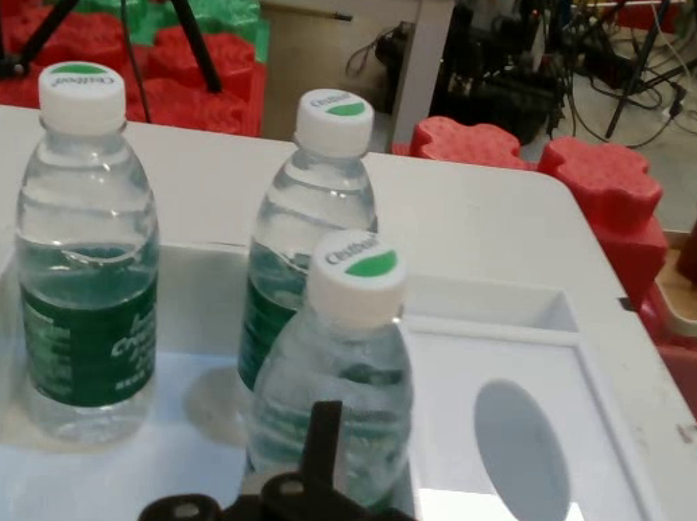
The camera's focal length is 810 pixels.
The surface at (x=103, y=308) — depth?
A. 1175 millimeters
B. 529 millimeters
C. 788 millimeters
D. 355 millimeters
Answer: D
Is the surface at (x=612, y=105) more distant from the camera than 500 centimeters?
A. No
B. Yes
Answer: A
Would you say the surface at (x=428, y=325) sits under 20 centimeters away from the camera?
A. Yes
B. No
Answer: B
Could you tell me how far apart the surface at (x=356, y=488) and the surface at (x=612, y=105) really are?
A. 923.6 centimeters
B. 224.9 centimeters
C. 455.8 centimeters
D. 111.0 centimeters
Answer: B
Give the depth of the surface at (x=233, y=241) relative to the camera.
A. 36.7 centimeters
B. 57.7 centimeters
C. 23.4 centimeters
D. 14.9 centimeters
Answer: B
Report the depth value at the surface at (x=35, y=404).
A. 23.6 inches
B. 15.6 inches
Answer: B
